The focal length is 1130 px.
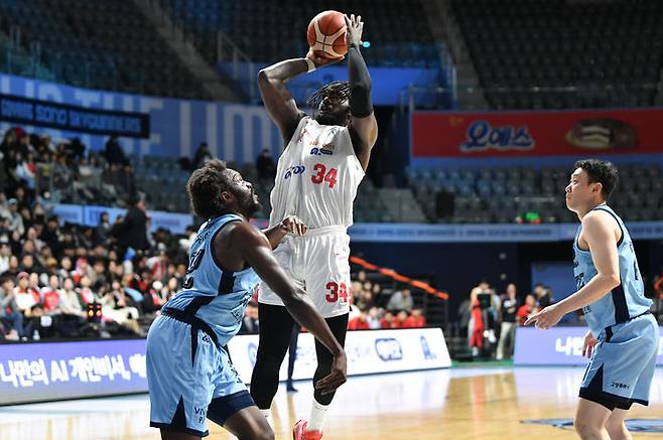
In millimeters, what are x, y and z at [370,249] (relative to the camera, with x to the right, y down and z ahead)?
(1045, 787, 30422)

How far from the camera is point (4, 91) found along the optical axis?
893 inches

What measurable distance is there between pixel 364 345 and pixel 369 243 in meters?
12.7

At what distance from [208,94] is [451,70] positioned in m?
6.55

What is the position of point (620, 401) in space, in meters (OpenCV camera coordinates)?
(1.47, 0.92, 5.75)

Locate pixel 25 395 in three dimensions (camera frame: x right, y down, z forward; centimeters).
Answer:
(-339, 195, 1253)

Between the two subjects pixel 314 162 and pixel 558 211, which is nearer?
pixel 314 162

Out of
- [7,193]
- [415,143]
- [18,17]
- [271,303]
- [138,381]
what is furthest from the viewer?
[415,143]

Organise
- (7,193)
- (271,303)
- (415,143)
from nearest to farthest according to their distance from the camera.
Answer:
(271,303)
(7,193)
(415,143)

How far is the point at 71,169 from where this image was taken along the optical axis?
70.2 ft

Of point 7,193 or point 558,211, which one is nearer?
point 7,193

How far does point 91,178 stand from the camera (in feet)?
71.4

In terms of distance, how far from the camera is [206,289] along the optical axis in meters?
5.01

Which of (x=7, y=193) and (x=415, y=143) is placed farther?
(x=415, y=143)

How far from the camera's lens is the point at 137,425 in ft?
33.3

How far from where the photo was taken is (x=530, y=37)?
32188 millimetres

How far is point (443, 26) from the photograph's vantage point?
106 feet

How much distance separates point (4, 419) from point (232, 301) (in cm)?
662

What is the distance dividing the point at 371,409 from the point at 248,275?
272 inches

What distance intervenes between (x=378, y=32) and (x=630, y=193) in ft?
27.7

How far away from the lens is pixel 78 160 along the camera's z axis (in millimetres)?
22297

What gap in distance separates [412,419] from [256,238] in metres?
6.19

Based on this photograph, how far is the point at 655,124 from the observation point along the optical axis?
1185 inches
